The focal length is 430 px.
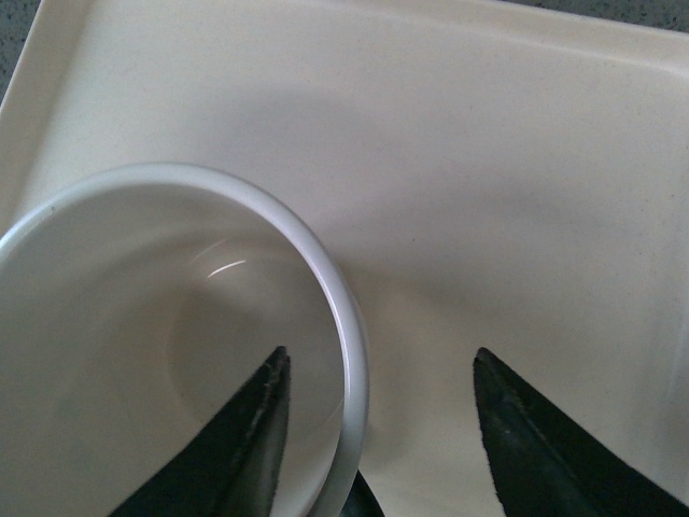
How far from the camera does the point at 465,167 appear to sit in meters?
0.174

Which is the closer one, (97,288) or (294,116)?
(97,288)

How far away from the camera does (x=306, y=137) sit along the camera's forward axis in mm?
183

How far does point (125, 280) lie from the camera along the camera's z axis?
134 millimetres

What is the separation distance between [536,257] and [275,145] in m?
0.116

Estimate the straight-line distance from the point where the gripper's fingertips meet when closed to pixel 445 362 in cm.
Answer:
7.0

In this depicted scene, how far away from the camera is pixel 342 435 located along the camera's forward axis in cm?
8.1

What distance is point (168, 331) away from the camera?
0.172 metres

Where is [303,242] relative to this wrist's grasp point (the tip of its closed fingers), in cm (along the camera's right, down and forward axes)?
(-1.6, -2.7, -1.4)

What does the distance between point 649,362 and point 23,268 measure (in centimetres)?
19.7

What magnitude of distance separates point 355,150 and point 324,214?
31 millimetres

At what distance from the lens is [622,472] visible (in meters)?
0.064

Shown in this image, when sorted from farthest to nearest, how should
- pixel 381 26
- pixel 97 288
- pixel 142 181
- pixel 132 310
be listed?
pixel 381 26
pixel 132 310
pixel 97 288
pixel 142 181

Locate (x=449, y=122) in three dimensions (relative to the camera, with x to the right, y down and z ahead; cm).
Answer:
(4.3, -5.9, 17.8)

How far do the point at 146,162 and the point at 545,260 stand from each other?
0.568ft

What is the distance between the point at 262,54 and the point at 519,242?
0.139 metres

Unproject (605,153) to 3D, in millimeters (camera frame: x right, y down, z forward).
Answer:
(103, -44, 168)

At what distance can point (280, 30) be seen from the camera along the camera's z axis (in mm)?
193

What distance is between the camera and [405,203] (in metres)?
0.174

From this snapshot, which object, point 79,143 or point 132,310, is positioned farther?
point 79,143

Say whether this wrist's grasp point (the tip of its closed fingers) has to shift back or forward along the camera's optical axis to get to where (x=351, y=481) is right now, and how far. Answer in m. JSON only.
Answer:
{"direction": "back", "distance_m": 0.020}

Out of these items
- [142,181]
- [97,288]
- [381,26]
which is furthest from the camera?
[381,26]

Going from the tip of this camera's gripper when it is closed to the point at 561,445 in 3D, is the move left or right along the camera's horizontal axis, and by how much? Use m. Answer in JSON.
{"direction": "right", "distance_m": 0.027}

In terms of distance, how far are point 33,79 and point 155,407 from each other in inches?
6.42

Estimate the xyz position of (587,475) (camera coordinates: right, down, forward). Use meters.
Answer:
(0.036, 0.031, 0.063)

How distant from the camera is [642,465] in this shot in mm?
149
